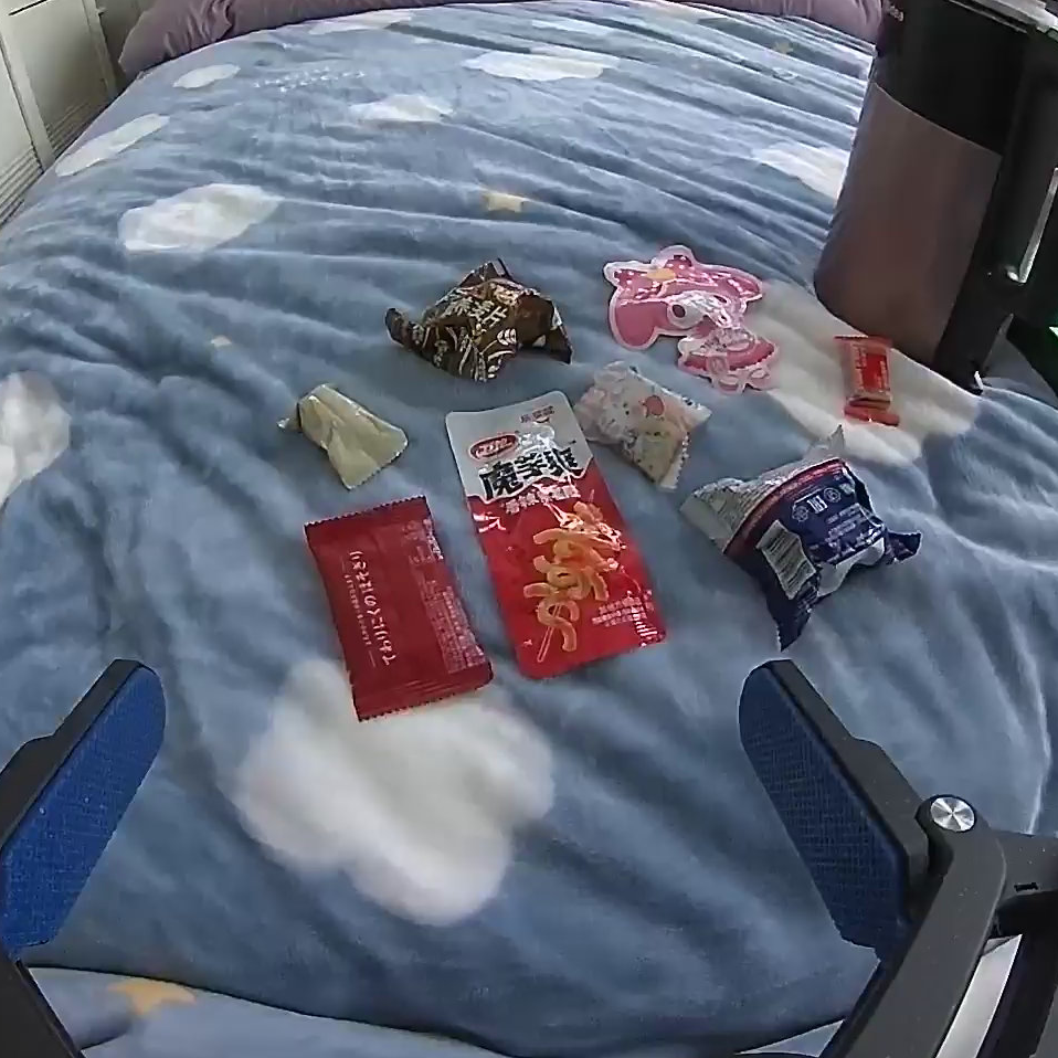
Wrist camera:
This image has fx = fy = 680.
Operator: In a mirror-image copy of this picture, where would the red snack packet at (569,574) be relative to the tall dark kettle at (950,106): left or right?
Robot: right
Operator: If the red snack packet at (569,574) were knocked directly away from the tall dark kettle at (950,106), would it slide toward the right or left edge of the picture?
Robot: left
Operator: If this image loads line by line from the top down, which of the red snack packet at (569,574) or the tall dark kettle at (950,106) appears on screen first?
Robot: the tall dark kettle
